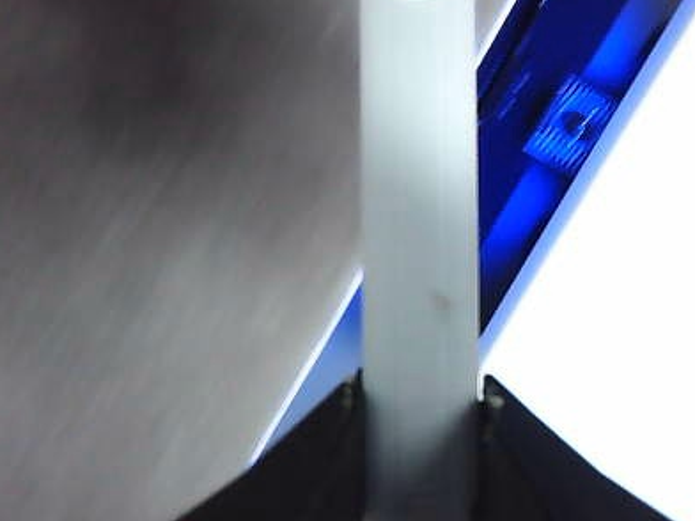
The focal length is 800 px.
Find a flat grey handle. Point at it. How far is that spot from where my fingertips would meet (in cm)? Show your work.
Where the fingertips would meet: pixel (420, 402), depth ≈ 13.3 cm
Flat grey handle: pixel (419, 169), depth ≈ 11.5 cm
Ahead = object depth - fingertip depth = 11.5 - 13.3 = -1.8 cm
Right of the fingertips ≈ 0.0 cm
Down from the fingertips ≈ -3.7 cm
Straight-line distance = sqrt(ahead^2 + right^2 + down^2) = sqrt((-1.8)^2 + 0.0^2 + (-3.7)^2) = 4.1 cm
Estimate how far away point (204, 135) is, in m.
0.25
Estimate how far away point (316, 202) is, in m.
0.25
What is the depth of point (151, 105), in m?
0.24
